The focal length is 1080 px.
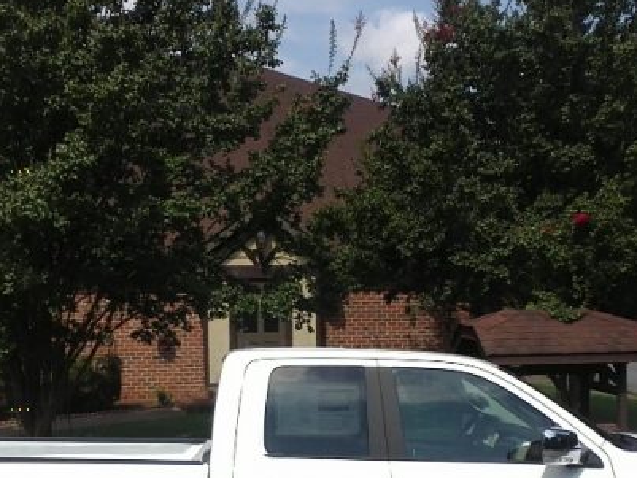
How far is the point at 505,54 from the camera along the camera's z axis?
37.4 feet

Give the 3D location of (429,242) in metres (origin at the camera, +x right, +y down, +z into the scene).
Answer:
(1.19, 0.04, 11.51)

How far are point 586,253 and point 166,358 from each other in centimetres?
867

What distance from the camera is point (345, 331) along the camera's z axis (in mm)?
18771

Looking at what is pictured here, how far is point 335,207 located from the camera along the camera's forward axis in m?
11.7

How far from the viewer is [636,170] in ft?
36.8

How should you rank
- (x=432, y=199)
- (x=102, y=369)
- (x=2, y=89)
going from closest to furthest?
(x=2, y=89), (x=432, y=199), (x=102, y=369)

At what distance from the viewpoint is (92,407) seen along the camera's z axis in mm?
16174

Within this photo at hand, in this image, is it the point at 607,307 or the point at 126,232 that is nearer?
the point at 126,232

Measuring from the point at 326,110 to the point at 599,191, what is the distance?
128 inches

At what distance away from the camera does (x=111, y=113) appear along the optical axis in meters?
8.30

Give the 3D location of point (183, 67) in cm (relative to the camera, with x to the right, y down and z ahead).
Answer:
(-118, -149, 956)

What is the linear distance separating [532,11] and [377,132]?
6.85 feet

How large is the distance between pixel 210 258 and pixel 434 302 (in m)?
3.37

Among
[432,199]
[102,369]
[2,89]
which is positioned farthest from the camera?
[102,369]

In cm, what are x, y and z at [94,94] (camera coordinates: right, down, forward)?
(-167, -107, 815)

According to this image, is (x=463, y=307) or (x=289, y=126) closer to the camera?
(x=289, y=126)

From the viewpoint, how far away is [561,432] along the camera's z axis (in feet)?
15.3

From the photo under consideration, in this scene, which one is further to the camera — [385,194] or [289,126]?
[385,194]

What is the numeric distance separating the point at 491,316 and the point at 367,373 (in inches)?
209

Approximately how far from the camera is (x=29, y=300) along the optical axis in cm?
882

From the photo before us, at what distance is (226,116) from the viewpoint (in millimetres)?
9497

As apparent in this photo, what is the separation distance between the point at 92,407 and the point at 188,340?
2308 mm
